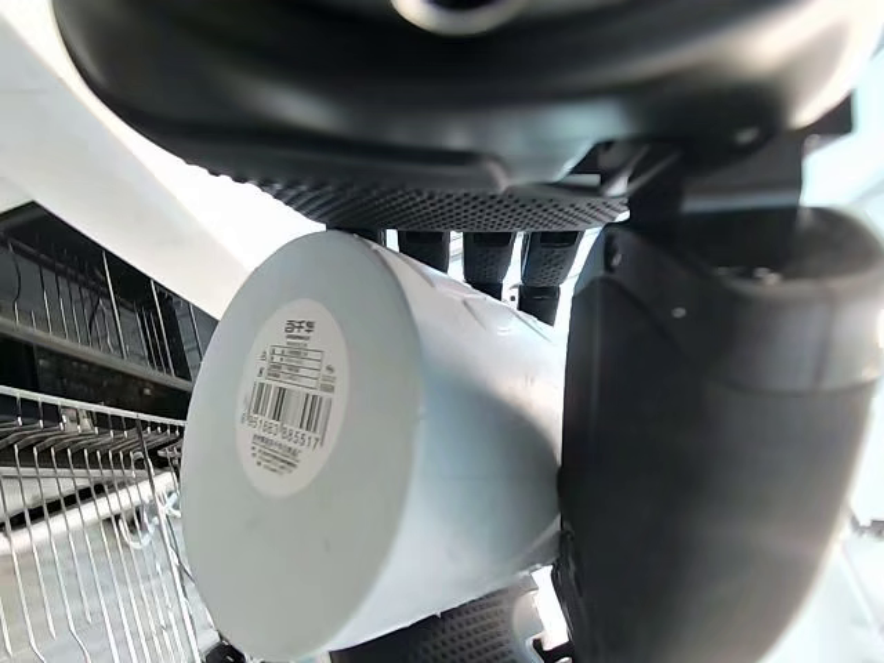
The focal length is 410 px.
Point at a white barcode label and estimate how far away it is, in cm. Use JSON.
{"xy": [296, 379], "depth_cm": 6.8}
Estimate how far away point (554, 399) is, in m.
0.07
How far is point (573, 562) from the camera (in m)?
0.07
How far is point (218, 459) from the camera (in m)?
0.08
